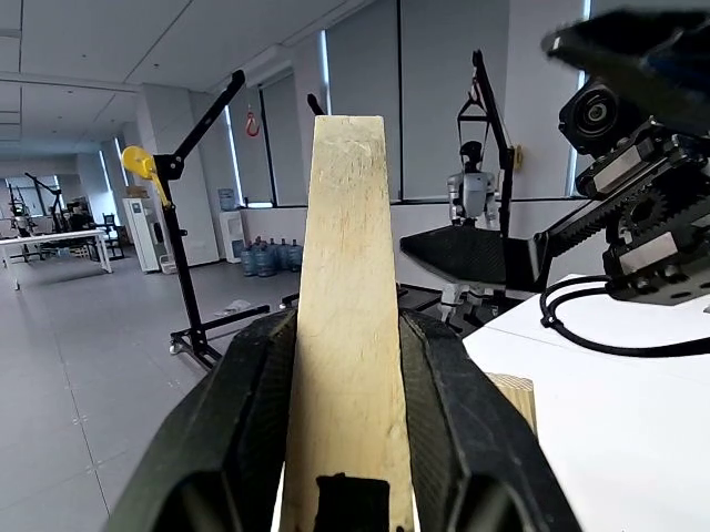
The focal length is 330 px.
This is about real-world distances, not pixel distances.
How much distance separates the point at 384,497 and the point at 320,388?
26 millimetres

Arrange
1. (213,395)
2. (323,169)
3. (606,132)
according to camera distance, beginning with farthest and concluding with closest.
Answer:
(606,132), (323,169), (213,395)

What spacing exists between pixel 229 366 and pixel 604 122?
0.18 meters

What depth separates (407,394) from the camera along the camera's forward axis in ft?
0.25

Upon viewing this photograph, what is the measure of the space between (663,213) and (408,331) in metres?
0.12

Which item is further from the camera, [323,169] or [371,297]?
[323,169]

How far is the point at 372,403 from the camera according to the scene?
7.8 cm

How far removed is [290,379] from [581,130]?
175mm

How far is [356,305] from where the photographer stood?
0.301 ft

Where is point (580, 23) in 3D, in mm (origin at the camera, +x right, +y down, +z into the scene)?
(64, -76, 95)

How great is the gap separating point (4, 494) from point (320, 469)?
2237 millimetres

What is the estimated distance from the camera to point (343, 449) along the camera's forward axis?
0.07 metres

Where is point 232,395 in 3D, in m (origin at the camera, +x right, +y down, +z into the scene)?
(-0.022, 0.019, 0.060)

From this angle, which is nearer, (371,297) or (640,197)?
(371,297)

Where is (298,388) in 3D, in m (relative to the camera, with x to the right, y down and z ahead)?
(-0.013, 0.023, 0.080)

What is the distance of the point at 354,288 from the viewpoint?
0.311 ft

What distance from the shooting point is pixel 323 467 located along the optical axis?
0.07m

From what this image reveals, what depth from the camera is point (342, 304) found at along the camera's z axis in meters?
0.09

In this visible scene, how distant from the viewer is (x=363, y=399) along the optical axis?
0.08 m

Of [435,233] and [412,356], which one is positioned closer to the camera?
[412,356]

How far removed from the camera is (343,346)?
0.09 meters

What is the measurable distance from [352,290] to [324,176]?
48mm

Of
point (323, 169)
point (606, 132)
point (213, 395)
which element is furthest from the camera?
point (606, 132)
